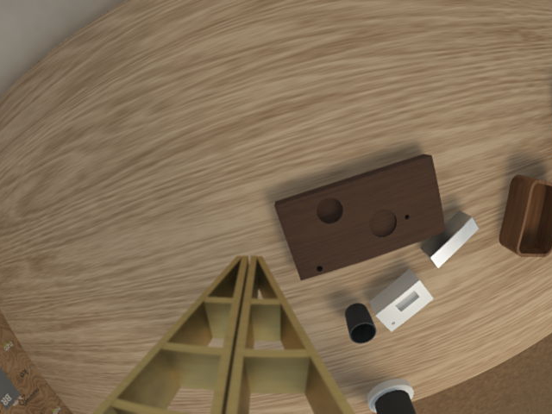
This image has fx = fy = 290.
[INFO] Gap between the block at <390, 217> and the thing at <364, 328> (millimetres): 75
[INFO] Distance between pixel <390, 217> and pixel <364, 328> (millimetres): 169
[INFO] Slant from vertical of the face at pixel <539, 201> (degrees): 88
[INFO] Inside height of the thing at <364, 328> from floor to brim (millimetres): 46
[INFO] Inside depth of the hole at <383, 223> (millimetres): 6
